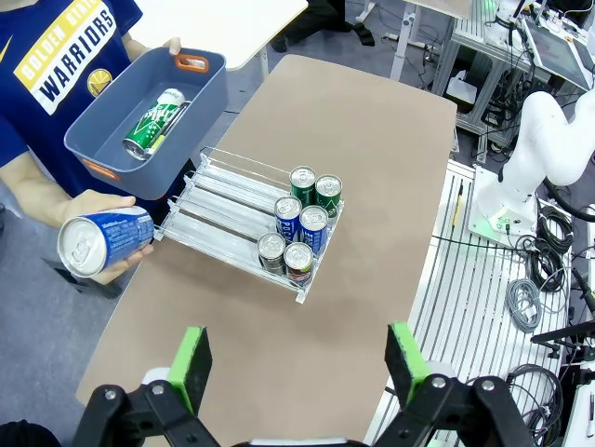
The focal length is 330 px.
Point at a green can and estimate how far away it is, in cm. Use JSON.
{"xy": [329, 186], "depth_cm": 63.1}
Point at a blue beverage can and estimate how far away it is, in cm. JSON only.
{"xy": [288, 207], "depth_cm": 61.3}
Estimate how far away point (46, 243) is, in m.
1.254
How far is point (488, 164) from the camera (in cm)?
190.5
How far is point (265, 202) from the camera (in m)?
0.773
